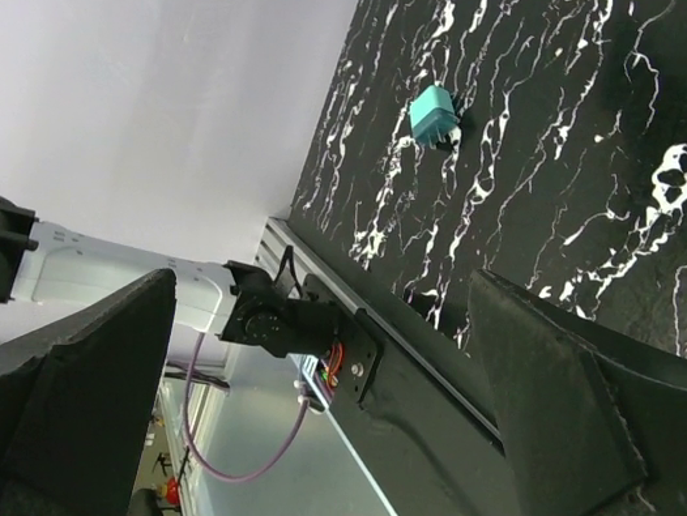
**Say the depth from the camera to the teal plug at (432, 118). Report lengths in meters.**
0.498 m.

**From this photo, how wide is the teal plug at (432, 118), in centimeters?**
5.0 cm.

